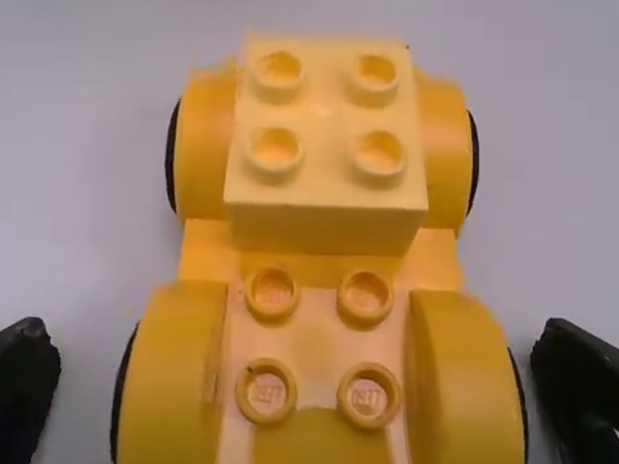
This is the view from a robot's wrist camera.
Calculate the end-effector-frame translation, excluding approach, that aligns the gripper with the pale yellow block at (325, 148). A rough figure will do. 0.01 m to the right / 0.04 m up
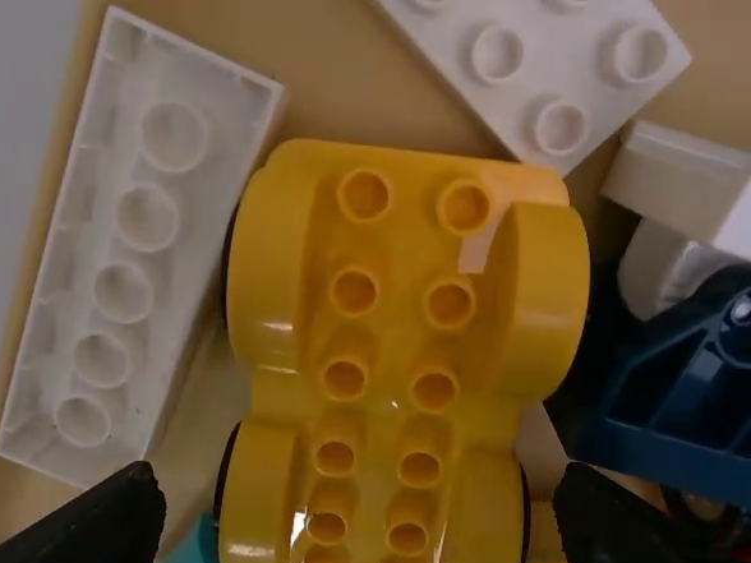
Calculate the end-effector-frame translation, excluding approach, that aligns the gripper with the white block at (124, 257). A rough figure will do. 0.05 m to the left / 0.04 m up
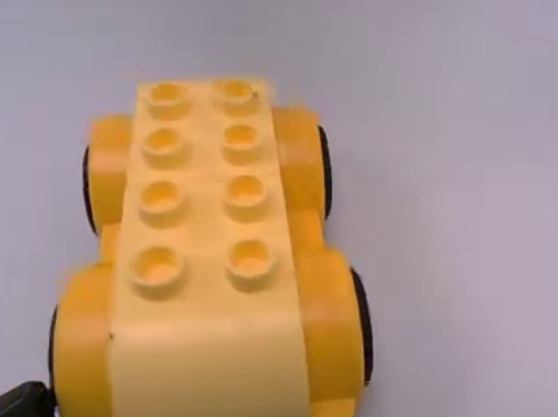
Calculate the end-effector-frame translation, excluding approach, that aligns the gripper with the studs at (249, 261). A rough figure will do. 0.01 m to the left / 0.02 m up
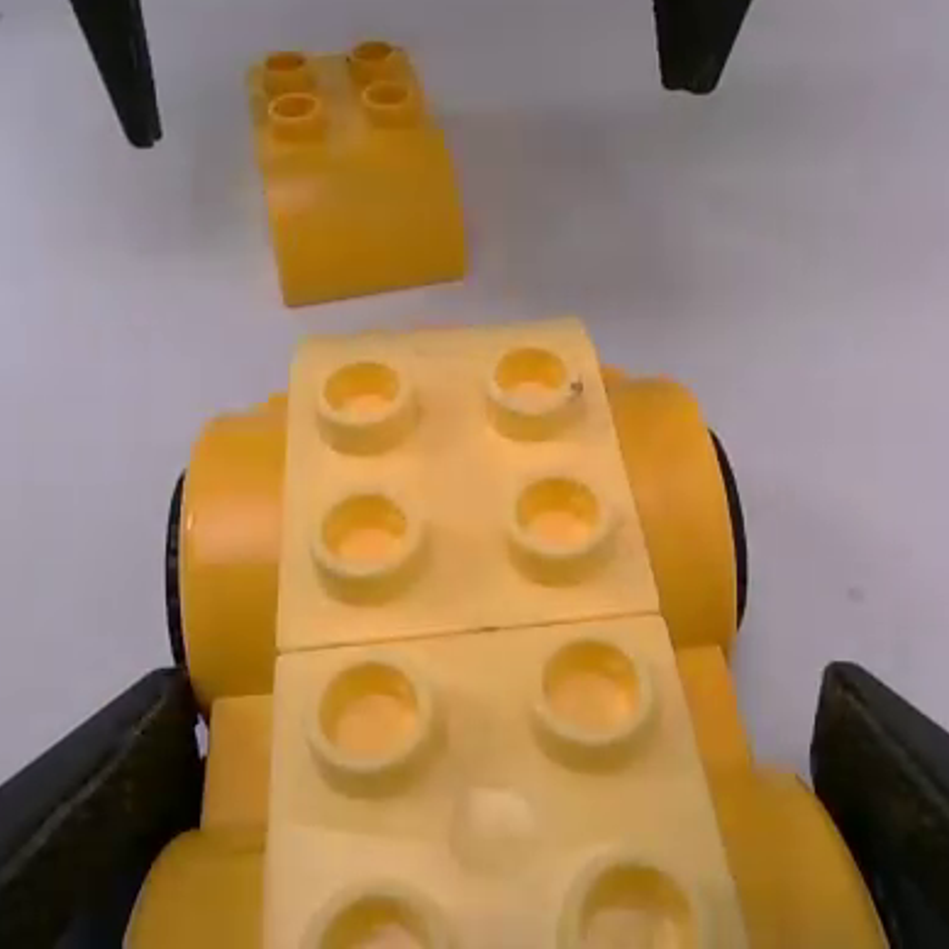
Calculate the end-effector-frame translation, excluding approach, that aligns the gripper with the loose brick. A rough figure will do. 0.02 m to the left / 0.03 m up
